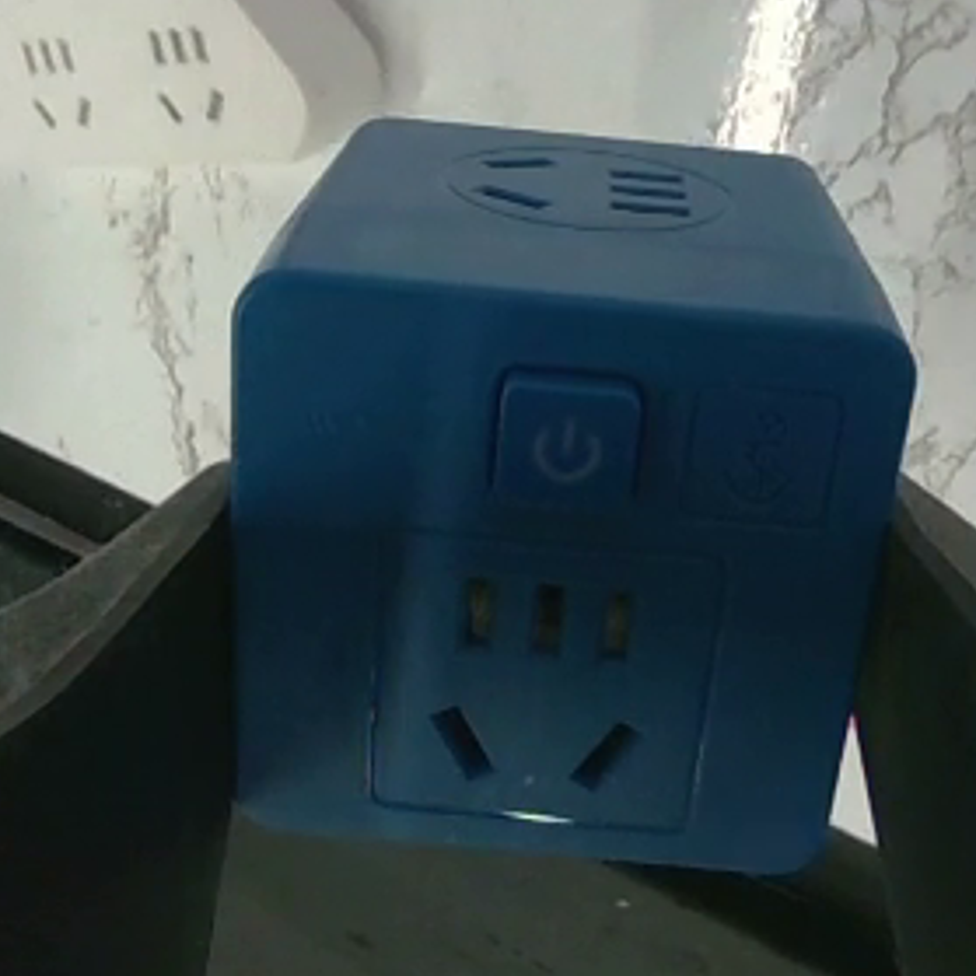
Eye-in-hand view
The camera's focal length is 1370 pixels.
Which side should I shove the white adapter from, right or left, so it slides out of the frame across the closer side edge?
right

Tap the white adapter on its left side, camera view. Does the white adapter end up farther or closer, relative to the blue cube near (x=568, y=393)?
closer

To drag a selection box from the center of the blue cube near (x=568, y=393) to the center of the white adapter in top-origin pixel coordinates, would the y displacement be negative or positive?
negative

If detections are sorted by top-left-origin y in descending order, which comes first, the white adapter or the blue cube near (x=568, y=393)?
the blue cube

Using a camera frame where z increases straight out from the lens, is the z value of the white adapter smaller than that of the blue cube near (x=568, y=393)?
no

